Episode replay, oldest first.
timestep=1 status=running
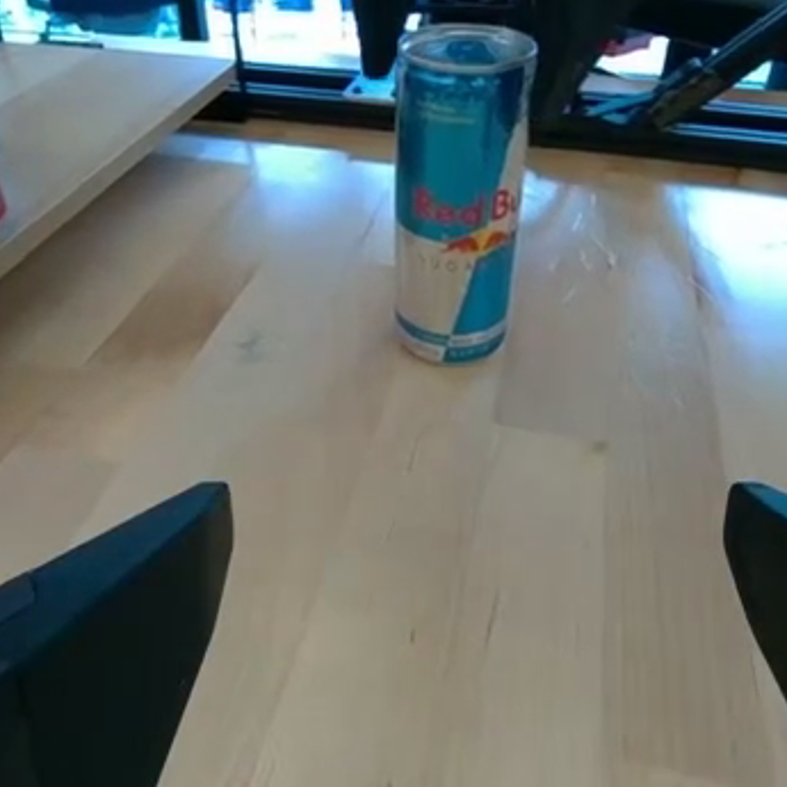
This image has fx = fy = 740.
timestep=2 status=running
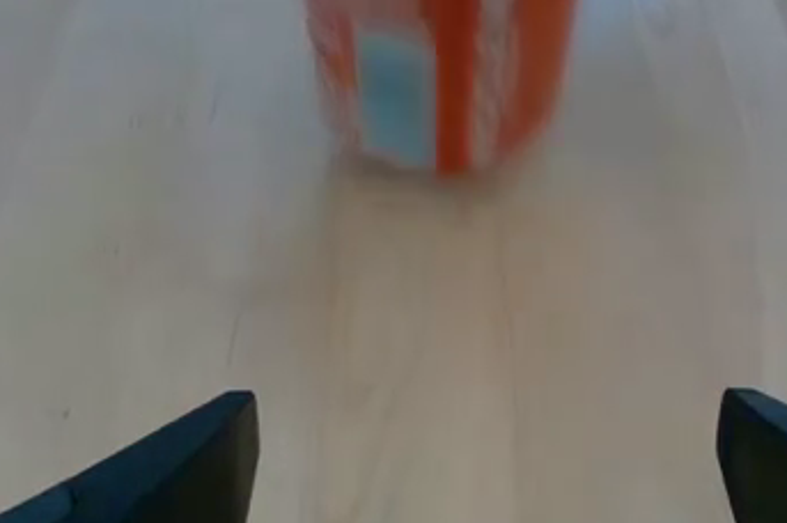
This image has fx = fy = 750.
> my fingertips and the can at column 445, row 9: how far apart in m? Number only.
0.093
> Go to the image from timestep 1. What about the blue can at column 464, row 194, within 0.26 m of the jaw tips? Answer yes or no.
Yes
